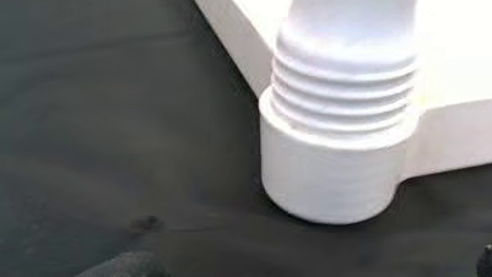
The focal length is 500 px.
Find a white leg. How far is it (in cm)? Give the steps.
Position in the image: (339, 121)
Edges: (274, 63), (413, 73)
Span in pixels = sqrt((413 - 274)^2 + (73 - 63)^2) = 139 px
True span ≈ 4.4 cm
Depth = focal length * true span / span in pixels = 500 * 4.4 / 139 = 15.8 cm
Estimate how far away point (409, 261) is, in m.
0.172
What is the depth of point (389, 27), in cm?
14.4
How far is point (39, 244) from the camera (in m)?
0.169
